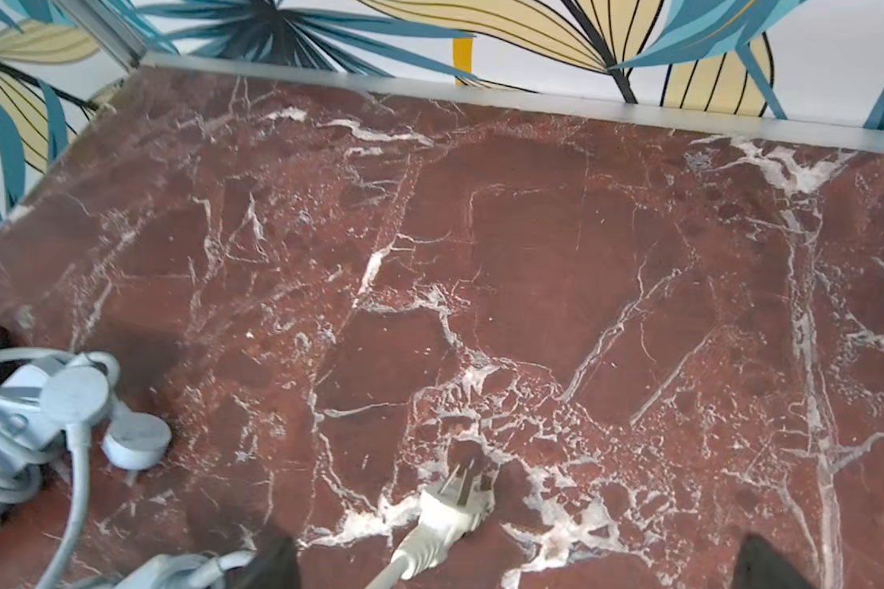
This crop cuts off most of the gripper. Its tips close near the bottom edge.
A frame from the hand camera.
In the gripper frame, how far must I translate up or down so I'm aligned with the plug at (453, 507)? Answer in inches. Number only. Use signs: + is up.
-6.2
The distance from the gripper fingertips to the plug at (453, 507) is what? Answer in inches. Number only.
8.5
